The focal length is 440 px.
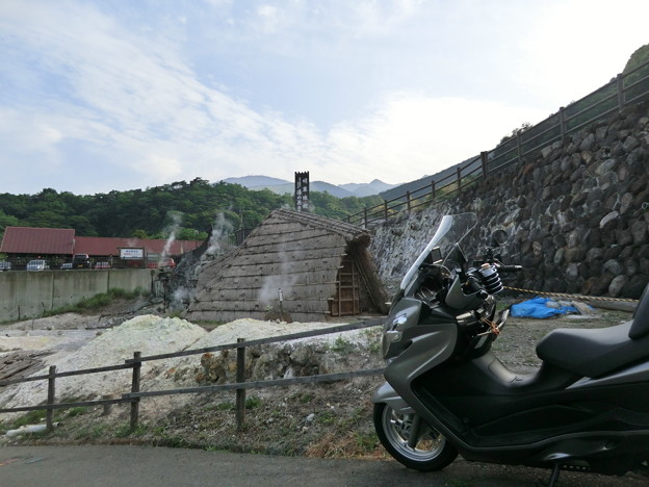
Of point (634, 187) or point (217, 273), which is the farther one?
point (217, 273)

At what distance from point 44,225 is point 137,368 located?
66.0 meters

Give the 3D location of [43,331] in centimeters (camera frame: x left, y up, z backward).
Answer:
(1555, -486, -2439)

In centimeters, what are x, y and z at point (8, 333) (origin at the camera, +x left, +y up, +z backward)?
(1695, -483, -2370)

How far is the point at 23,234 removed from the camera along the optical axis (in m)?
43.6

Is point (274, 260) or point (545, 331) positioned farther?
point (274, 260)

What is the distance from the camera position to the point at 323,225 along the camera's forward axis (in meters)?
14.4

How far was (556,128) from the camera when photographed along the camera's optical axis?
12.8m

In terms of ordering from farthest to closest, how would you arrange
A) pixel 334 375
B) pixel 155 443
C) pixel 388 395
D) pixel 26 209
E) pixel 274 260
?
pixel 26 209 > pixel 274 260 > pixel 155 443 > pixel 334 375 > pixel 388 395

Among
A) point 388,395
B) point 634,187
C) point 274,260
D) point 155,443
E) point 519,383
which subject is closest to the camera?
point 519,383

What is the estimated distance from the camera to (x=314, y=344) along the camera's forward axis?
624cm

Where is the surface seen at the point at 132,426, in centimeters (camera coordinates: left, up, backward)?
(242, -230, -556)

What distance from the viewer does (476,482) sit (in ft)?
8.79

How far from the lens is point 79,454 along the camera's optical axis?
505 centimetres

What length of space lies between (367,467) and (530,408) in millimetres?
1350

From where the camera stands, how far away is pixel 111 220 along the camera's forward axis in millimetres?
67125

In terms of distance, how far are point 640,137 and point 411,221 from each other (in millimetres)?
11704

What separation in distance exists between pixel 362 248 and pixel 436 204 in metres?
6.85

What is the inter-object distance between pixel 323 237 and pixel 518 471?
36.9 ft

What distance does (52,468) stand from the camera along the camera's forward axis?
455cm

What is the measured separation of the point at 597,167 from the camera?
10516 mm

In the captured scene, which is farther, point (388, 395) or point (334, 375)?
point (334, 375)

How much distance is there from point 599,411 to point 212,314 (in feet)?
44.6
